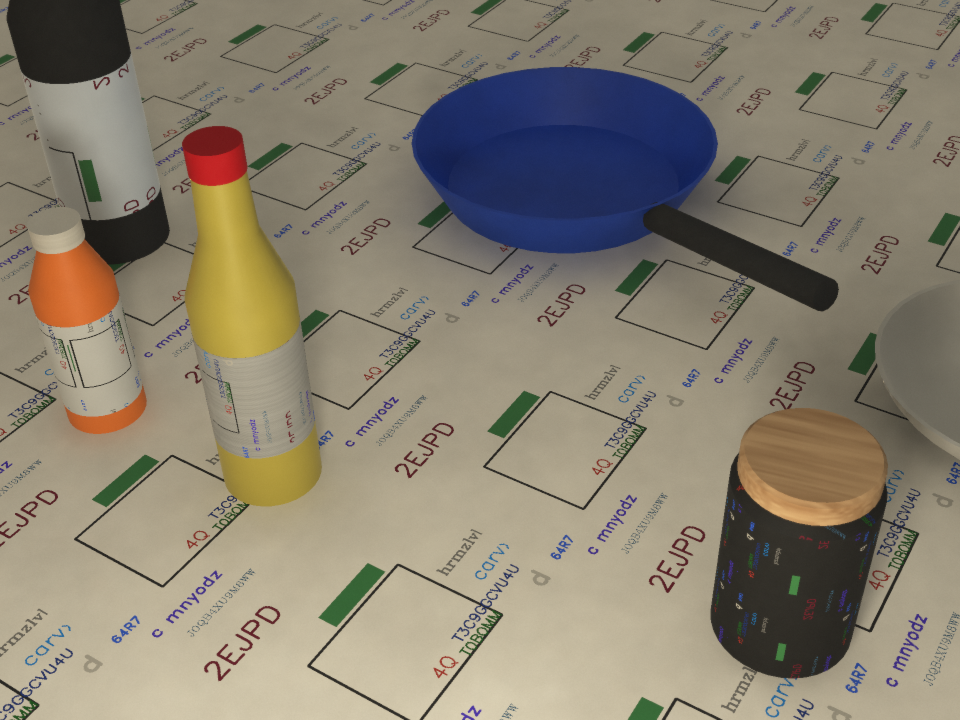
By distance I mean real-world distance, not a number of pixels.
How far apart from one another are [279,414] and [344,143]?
0.430 metres

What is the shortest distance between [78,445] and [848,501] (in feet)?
1.574

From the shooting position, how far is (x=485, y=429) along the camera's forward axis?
2.620ft

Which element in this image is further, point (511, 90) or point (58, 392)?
point (511, 90)

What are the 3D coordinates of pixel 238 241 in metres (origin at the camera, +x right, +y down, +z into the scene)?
(-0.125, -0.061, 0.649)

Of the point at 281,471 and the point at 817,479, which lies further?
the point at 281,471

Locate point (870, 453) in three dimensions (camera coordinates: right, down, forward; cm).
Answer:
(18.3, 4.4, 58.9)

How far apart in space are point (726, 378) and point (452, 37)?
55.6cm

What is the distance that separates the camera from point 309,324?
34.93 inches

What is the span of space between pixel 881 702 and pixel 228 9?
3.187ft

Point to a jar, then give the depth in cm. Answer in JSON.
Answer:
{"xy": [797, 541], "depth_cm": 57.7}

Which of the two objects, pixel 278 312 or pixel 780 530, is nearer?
pixel 780 530

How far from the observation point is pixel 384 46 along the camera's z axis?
4.017ft

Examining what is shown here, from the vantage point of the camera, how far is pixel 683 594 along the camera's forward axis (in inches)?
27.23

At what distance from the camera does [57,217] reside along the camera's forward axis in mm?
734

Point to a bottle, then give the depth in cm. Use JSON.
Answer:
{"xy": [247, 332], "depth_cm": 66.8}

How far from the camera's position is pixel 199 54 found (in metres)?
1.222

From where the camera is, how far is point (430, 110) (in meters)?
1.030

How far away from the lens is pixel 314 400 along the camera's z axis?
0.824 metres
